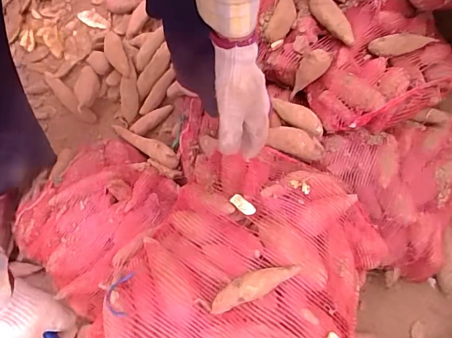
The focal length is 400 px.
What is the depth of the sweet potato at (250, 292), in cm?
61.0
